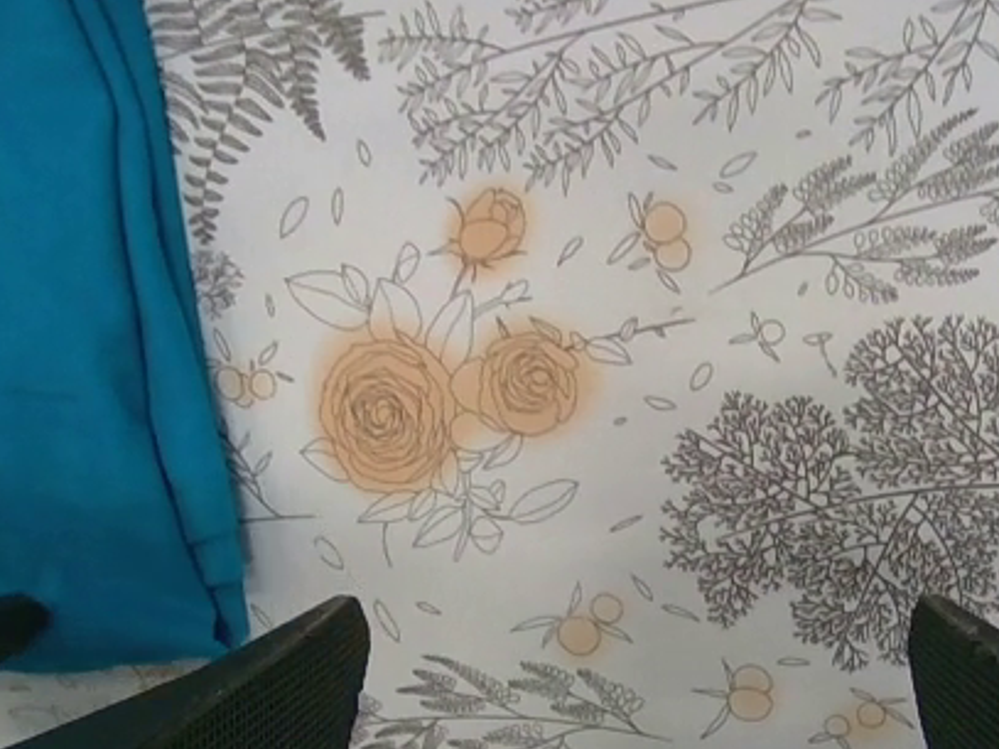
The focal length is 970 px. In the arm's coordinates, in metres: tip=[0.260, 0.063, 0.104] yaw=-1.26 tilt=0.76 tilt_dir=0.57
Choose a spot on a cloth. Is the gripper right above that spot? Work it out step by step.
Cloth: at (40, 445)
Where the gripper would land: (732, 519)
Offset right in the picture ≈ -0.191 m
Offset up in the picture ≈ 0.016 m
Picture right, in the arm's axes = (cos(yaw), sin(yaw)) = (cos(-1.26), sin(-1.26)) = (0.306, -0.952)
Picture up, in the arm's axes = (-sin(yaw), cos(yaw)) = (0.952, 0.306)
Move = offset right × picture right + offset up × picture up = -0.191 × (0.306, -0.952) + 0.016 × (0.952, 0.306) = (-0.043, 0.187) m
Goal = tip + move = (0.260, 0.063) + (-0.043, 0.187) = (0.217, 0.250) m
Distance to move = √((-0.043)² + 0.187²) = 0.192 m
Lined up (within 0.02 m)? 0.192 ≥ 0.02, so no
